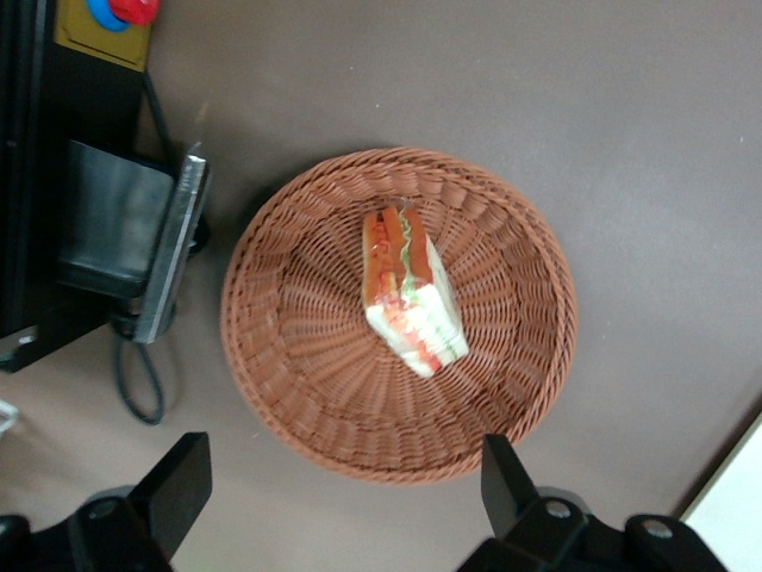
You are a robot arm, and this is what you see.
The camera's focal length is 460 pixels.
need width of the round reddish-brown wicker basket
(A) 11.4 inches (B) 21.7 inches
(A) 11.4 inches
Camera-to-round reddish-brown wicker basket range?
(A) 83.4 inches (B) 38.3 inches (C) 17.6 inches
(C) 17.6 inches
